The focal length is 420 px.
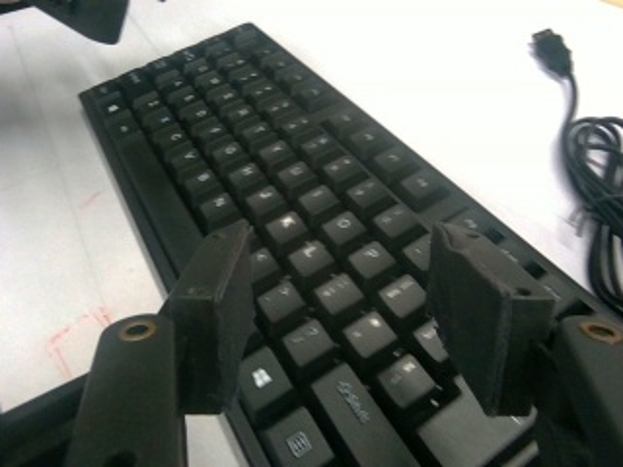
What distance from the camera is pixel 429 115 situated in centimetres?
24.7

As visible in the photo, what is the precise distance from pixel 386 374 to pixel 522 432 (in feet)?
0.135

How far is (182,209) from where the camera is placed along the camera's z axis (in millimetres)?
190

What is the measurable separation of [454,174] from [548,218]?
0.048m

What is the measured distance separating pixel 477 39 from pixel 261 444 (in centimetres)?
28.9

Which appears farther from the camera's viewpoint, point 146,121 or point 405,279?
point 146,121

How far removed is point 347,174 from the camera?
190 millimetres

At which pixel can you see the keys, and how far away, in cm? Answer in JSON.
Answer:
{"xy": [329, 292], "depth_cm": 15.5}

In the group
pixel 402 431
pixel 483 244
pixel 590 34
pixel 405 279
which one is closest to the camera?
pixel 483 244

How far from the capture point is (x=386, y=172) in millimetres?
189

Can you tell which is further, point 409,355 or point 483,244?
point 409,355

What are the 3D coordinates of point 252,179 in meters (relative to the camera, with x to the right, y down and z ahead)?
(-0.027, -0.025, 0.194)

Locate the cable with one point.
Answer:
(622,234)

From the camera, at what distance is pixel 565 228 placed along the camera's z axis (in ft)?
0.629

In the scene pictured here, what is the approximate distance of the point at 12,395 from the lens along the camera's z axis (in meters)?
0.161

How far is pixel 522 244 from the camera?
16.2 cm

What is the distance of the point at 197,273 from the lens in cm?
7.9

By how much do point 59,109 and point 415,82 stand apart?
0.771 feet

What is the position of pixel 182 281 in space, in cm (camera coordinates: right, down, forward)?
(-2.3, 0.9, 7.6)
